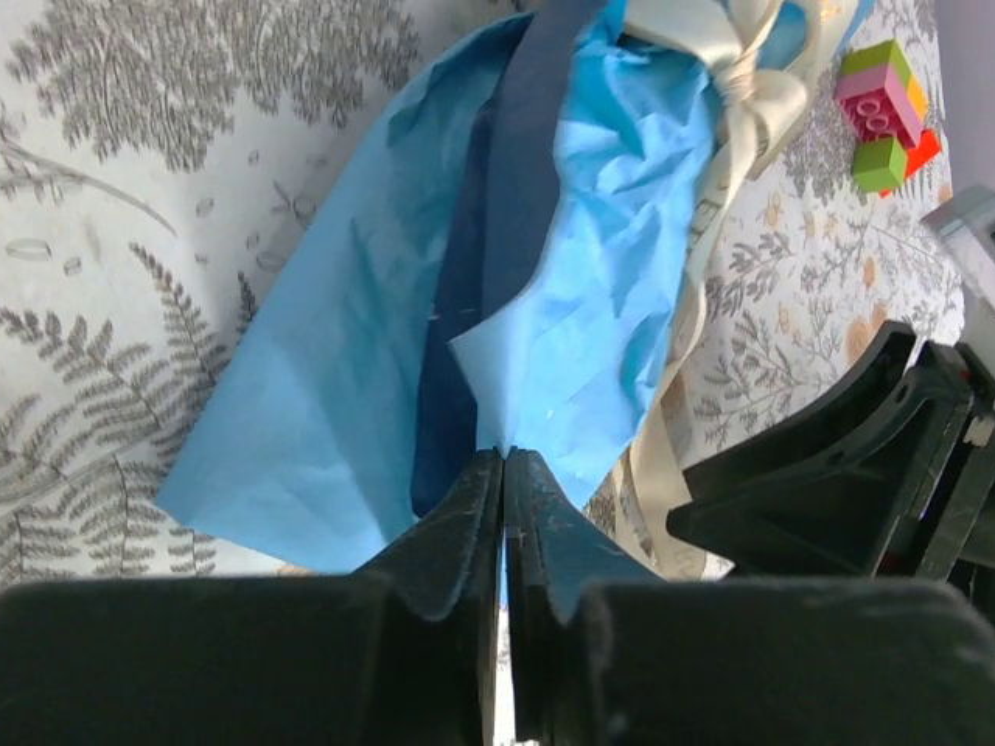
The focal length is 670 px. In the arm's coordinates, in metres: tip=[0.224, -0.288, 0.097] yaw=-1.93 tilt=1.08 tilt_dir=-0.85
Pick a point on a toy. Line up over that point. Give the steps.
Toy: at (882, 154)
Spot straight below the gripper: (380, 447)
Offset right in the image ≈ 0.379 m
Offset up in the image ≈ 0.176 m
Image right, in the arm's axes = (cos(yaw), sin(yaw)) = (cos(-1.93), sin(-1.93)) = (-0.352, -0.936)
Image up, in the arm's axes = (-sin(yaw), cos(yaw)) = (0.936, -0.352)
Move = offset right · image right + offset up · image up = 0.379 · (-0.352, -0.936) + 0.176 · (0.936, -0.352) = (0.031, -0.417) m
New position = tip + move = (0.224, -0.288) + (0.031, -0.417) = (0.255, -0.705) m
Distance to move = √(0.031² + (-0.417)²) = 0.418 m
Already lined up (within 0.02 m)? 0.418 ≥ 0.02, so no
